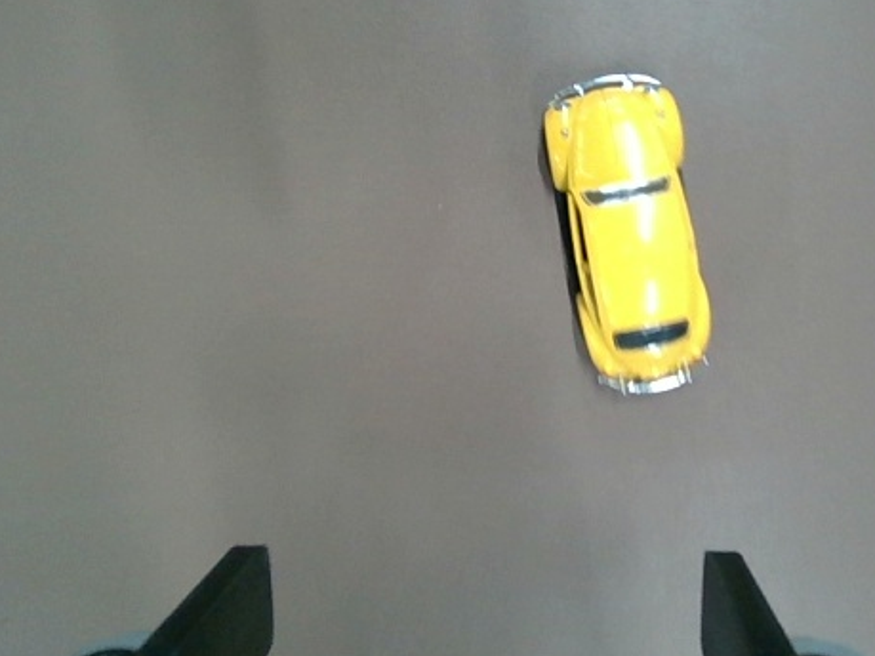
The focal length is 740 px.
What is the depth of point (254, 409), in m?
0.28
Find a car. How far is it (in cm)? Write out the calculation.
Position in the image: (616, 143)
Opposite edges: (571, 243), (690, 224)
Span in the image = √((690 - 571)² + (243 - 224)²) = 121 px
Physical span ≈ 4.0 cm
Depth = focal length × physical span / span in the image = 740 × 4.0 / 121 = 24.5 cm
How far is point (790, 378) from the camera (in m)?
0.28
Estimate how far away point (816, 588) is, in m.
0.29
